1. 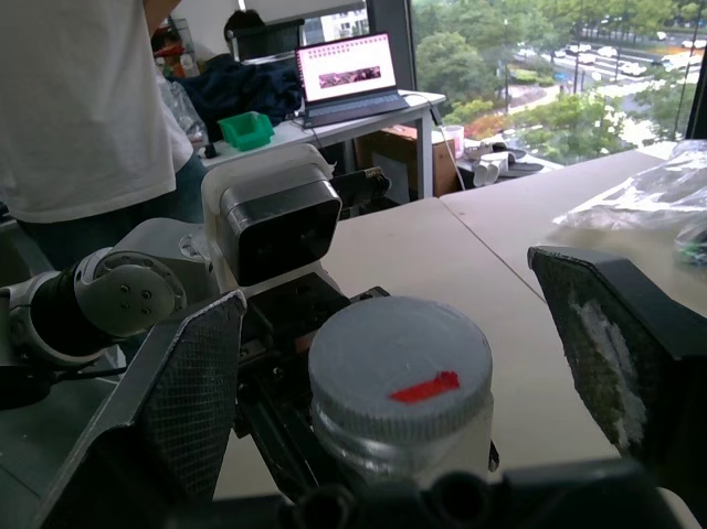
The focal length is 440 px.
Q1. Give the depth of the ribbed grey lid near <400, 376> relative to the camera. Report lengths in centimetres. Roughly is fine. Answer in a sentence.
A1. It's 8 cm away.

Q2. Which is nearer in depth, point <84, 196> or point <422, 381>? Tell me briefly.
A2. Point <422, 381>.

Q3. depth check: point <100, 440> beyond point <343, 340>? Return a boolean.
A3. False

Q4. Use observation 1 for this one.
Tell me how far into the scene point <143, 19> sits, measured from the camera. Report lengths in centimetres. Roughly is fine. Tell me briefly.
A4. About 84 cm from the camera.

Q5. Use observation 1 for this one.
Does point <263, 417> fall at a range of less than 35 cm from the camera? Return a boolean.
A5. True

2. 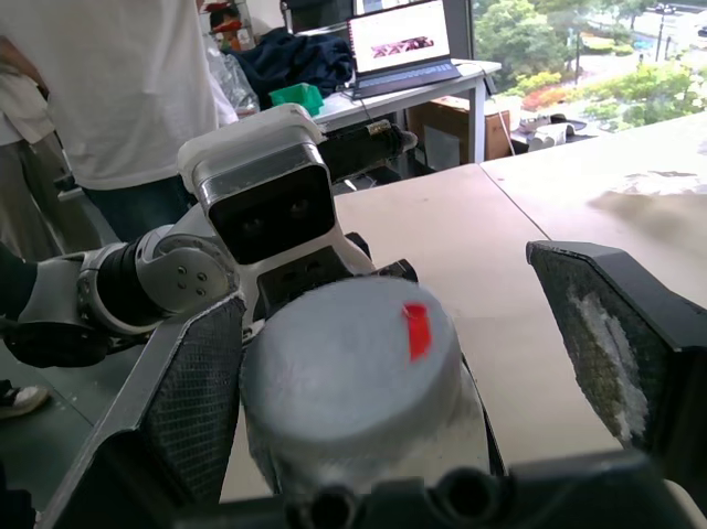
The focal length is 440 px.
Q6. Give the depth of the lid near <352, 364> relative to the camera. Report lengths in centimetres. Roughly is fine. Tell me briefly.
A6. Around 8 cm.

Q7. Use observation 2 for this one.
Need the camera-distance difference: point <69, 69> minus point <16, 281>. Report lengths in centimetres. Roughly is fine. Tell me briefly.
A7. Looks like 65 cm.

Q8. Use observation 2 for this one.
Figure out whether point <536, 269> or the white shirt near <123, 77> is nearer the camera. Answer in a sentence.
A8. Point <536, 269> is closest.

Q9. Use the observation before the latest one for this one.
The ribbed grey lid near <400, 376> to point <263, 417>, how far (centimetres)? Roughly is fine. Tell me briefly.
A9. Roughly 8 cm in a straight line.

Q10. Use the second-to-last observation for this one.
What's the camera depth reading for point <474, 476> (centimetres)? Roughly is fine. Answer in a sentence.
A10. It's roughly 5 cm from the lens.

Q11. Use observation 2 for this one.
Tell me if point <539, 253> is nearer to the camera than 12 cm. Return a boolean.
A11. True

